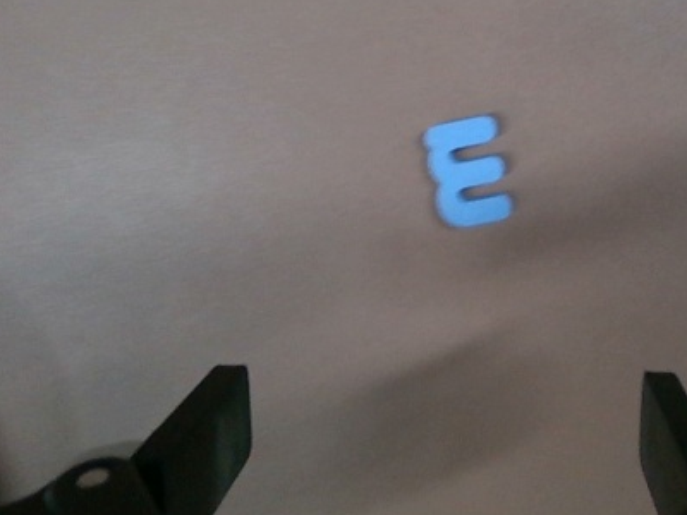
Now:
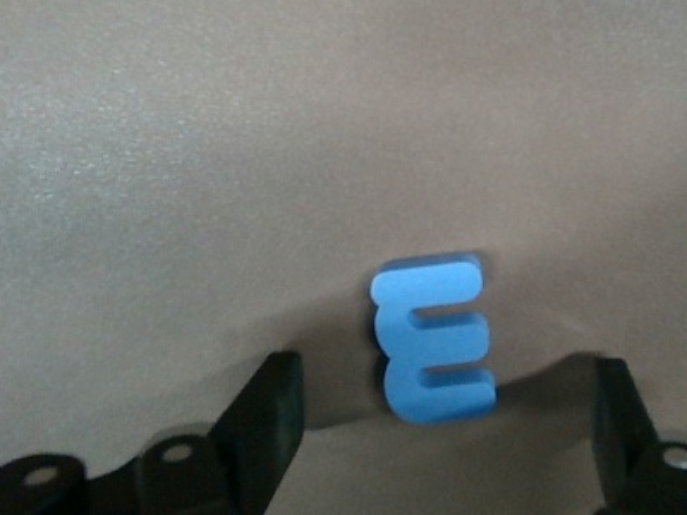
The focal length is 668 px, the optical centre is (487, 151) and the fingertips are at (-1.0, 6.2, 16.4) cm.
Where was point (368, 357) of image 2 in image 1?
[423, 188]
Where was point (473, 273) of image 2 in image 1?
[491, 124]
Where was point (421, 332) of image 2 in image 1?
[458, 164]
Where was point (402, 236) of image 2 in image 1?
[443, 105]
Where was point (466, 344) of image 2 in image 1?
[488, 171]
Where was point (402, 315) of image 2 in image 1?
[445, 154]
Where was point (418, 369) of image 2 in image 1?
[456, 190]
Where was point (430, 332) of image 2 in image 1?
[463, 164]
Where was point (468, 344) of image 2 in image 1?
[489, 170]
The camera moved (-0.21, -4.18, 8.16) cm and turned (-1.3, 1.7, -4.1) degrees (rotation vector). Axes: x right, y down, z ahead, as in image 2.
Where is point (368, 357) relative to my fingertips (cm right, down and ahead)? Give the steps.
In image 1: (423, 188)
Lens distortion: small
Without the rotation = (423, 188) rotated by (1.3, -1.7, 4.1) degrees = (401, 168)
Shift in y = 168 - 357 = -189 px
Pixels from centre = 168 - 151 = 17 px
Depth = (focal length · move down - pixels from centre · move ahead) / shift = (668 · (-4.18) - 17 · 8.16) / (-189) = (-2792.24 - 138.72) / (-189) = -2930.96 / (-189) = 15.5 cm
Right of the camera = (x - centre x) · depth / focal length = (368 - 487) · 15.5 / 668 = -2.8 cm
Down from the camera = (y - centre y) · depth / focal length = (357 - 151) · 15.5 / 668 = 4.8 cm
Offset = (right, down, depth) - fingertips = (-2.8, 4.8, 15.5) - (-1.0, 6.2, 16.4) = (-1.8, -1.4, -0.9) cm
Between the fingers? maybe
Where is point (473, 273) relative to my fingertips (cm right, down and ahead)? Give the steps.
In image 1: (491, 124)
Lens distortion: small
Without the rotation = (491, 124) rotated by (1.3, -1.7, 4.1) degrees = (474, 108)
Shift in y = 108 - 273 = -165 px
Pixels from centre = 108 - 151 = -43 px
Depth = (focal length · move down - pixels from centre · move ahead) / shift = (668 · (-4.18) - (-43) · 8.16) / (-165) = (-2792.24 - (-350.88)) / (-165) = -2441.36 / (-165) = 14.8 cm
Right of the camera = (x - centre x) · depth / focal length = (473 - 487) · 14.8 / 668 = -0.3 cm
Down from the camera = (y - centre y) · depth / focal length = (273 - 151) · 14.8 / 668 = 2.7 cm
Offset = (right, down, depth) - fingertips = (-0.3, 2.7, 14.8) - (-1.0, 6.2, 16.4) = (0.7, -3.5, -1.6) cm
Between the fingers? no
